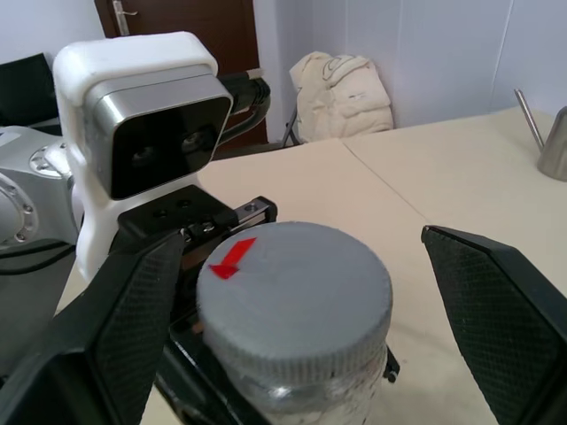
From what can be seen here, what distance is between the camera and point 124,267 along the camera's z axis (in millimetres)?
70

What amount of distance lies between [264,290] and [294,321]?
0.035 feet

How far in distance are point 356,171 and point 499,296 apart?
1.516ft

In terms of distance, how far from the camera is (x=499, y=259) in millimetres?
71

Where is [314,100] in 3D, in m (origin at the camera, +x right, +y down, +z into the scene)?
(0.104, -0.323, 1.018)

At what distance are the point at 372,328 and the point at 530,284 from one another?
0.104 feet

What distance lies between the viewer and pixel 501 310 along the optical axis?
0.068m

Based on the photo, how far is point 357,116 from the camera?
0.942 meters

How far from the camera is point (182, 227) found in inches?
4.84

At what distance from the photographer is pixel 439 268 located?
9.1 centimetres

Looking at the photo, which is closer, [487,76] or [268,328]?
[268,328]

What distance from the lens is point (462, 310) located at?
0.081m

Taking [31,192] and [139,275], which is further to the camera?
[31,192]

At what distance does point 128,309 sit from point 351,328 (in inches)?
1.79

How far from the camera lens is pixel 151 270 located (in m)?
0.076

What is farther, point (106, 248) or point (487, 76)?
point (487, 76)

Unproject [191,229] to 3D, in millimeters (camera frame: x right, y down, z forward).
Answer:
(-30, 6, 123)

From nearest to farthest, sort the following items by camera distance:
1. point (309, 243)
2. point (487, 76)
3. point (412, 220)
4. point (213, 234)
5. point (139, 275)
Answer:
point (139, 275), point (309, 243), point (213, 234), point (412, 220), point (487, 76)

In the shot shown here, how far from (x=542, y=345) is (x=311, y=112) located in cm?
101.5

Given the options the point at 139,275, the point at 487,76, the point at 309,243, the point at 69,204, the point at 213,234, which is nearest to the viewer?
the point at 139,275

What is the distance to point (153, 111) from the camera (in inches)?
3.66

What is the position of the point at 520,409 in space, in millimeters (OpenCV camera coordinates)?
(44, 36, 63)

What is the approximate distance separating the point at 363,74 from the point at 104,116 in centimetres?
97.6
